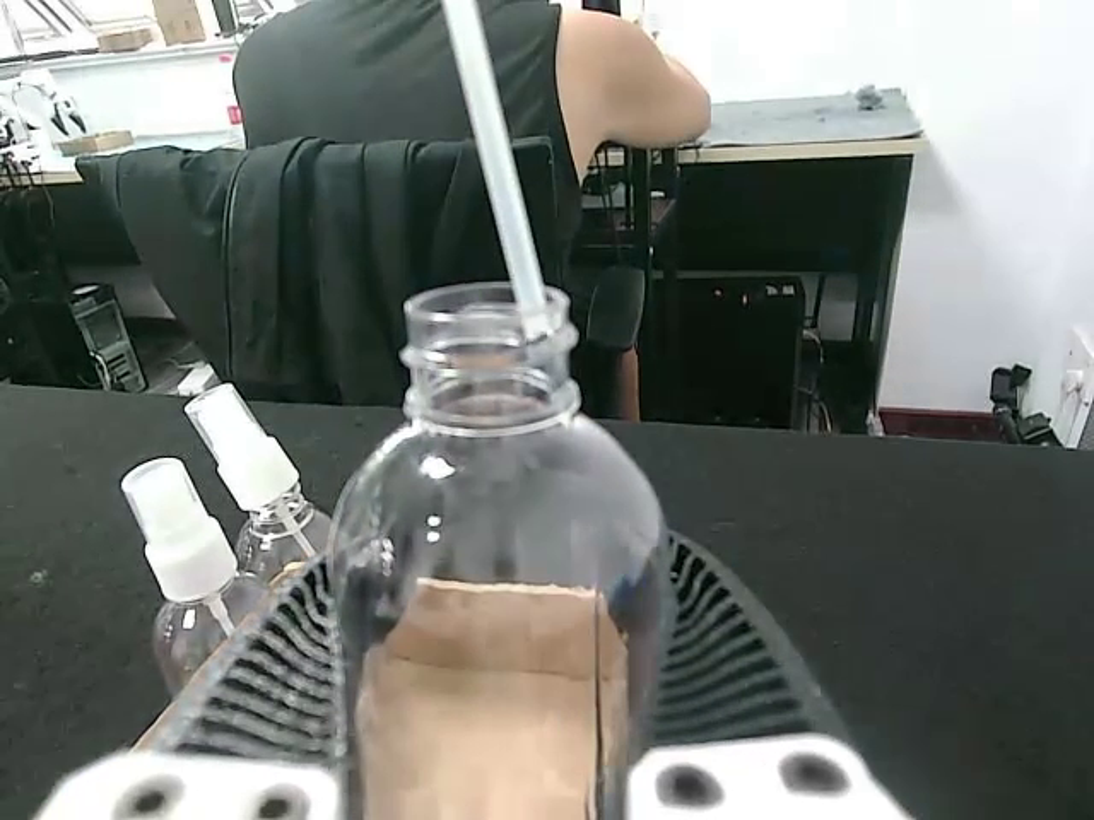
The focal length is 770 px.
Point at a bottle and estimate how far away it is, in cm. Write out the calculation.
Location: (503, 597)
Edges: (334, 553), (665, 548)
Apparent size = √((665 - 334)² + (553 - 548)²) = 331 px
True size ≈ 4.5 cm
Distance from the camera = focal length × true size / apparent size = 770 × 4.5 / 331 = 10.5 cm
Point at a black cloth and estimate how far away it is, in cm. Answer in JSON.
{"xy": [925, 568], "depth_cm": 34.4}
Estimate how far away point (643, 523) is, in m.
0.103
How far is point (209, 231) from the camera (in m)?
0.682
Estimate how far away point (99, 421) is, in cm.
52.8
